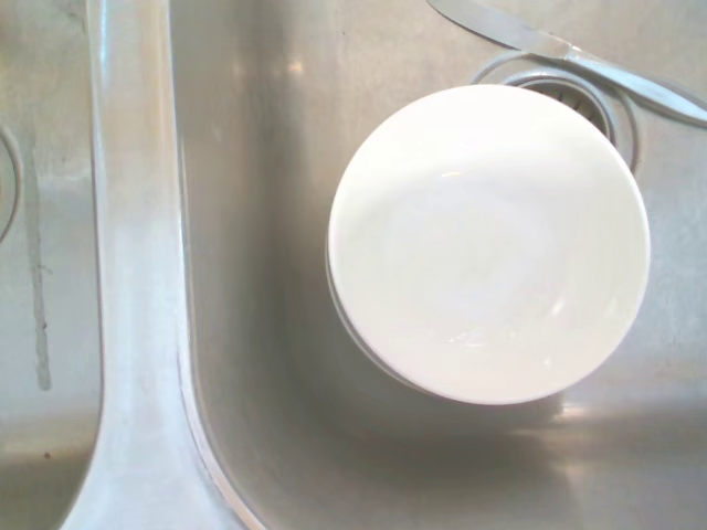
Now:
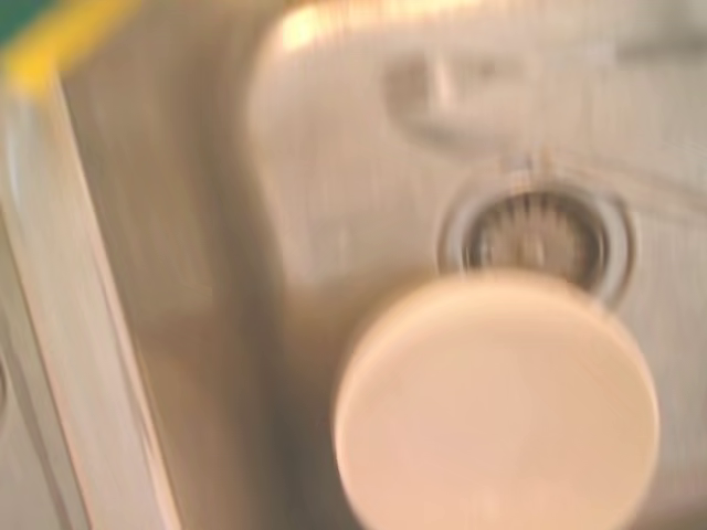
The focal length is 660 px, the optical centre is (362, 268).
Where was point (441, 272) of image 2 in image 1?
hidden
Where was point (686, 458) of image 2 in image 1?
[680, 374]
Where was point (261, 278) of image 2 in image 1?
[281, 127]
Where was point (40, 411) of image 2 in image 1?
[45, 227]
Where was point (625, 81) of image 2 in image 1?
out of view
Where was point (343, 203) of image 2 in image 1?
[369, 72]
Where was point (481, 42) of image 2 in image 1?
out of view
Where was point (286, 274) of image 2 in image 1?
[306, 129]
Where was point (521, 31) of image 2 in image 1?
out of view
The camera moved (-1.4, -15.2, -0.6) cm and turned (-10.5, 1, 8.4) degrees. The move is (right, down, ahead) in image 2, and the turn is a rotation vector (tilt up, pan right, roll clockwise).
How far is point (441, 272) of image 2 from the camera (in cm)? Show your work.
Match in image 1: hidden, so can't triangulate
Estimated depth: about 39.0 cm
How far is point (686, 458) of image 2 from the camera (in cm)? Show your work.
Match in image 1: (680, 374)
Lens distortion: small
With the camera's turn undone = (680, 374) rotated by (10.5, -1, -8.4) degrees = (667, 206)
Parallax in y = 206 - 458 = -252 px
Pixels from centre = 206 - 268 = -62 px
Depth = (focal length * move down - pixels from centre * move ahead) / parallax = (660 * (-15.2) - (-62) * (-0.6)) / (-252) = (-10032 - 37.2) / (-252) = -10069.2 / (-252) = 40.0 cm
